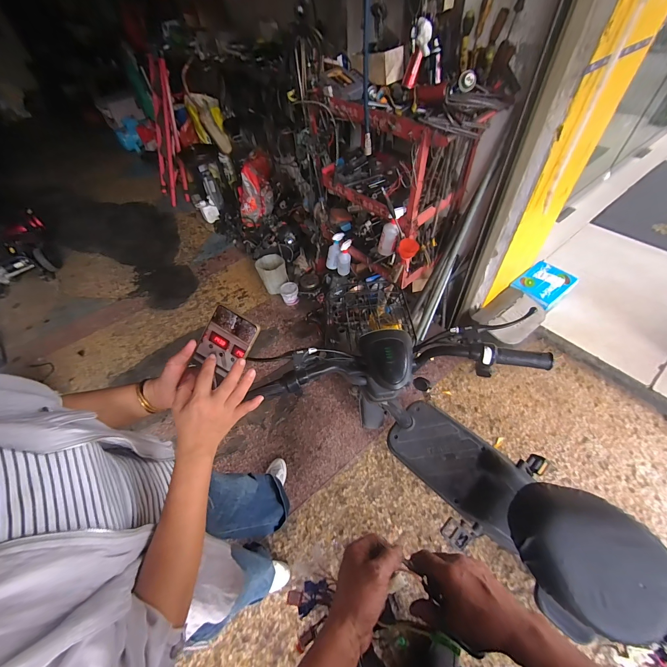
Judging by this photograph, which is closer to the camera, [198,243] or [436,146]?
[436,146]

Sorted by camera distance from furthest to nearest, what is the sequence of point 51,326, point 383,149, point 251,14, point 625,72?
point 51,326
point 251,14
point 383,149
point 625,72

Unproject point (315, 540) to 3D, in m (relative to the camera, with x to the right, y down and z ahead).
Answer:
(-0.069, 0.795, 1.151)

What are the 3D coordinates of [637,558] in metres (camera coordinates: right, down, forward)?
(0.582, 0.431, 0.572)

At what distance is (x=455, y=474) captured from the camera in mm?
1039

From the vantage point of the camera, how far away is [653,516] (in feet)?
3.632

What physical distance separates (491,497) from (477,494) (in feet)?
0.149

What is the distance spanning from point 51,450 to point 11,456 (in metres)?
0.033

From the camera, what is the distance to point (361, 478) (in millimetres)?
1275

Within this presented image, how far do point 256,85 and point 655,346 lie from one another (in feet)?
8.936

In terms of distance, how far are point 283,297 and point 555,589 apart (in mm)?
1630

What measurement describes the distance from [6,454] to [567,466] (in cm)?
164.7

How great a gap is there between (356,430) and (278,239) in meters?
1.333

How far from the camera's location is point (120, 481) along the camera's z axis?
1.351 ft

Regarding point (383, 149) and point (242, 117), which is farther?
point (242, 117)

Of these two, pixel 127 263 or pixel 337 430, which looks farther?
pixel 127 263

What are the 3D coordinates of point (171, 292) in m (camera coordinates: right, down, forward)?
(-1.116, -0.282, 2.059)

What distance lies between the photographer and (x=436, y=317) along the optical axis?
166.2cm

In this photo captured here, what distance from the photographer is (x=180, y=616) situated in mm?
344

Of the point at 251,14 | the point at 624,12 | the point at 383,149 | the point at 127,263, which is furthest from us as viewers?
the point at 127,263

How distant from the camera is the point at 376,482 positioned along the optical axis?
4.141ft

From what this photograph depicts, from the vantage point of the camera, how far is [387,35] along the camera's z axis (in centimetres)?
118.0

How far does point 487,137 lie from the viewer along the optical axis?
3.647ft
